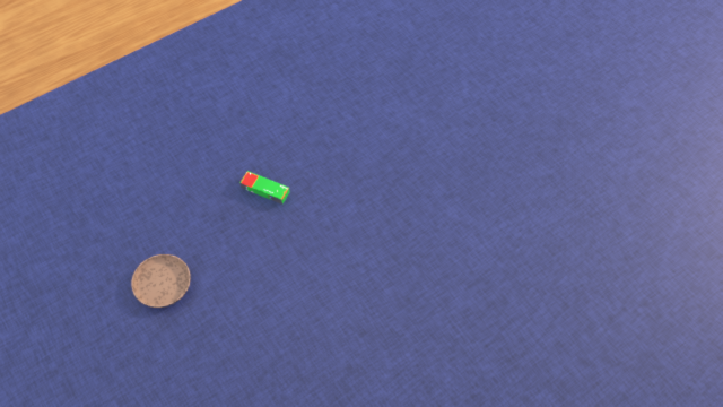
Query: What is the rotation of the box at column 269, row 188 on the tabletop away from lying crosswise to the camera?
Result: about 24°
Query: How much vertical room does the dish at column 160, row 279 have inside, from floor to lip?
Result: about 7 mm
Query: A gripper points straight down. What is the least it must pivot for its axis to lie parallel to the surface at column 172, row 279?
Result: about 90°
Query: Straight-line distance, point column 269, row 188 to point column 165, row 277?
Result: about 162 mm
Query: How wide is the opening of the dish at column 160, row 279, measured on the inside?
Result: about 63 mm
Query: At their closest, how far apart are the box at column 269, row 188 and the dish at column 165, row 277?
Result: about 119 mm
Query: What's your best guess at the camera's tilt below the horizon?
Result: about 59°
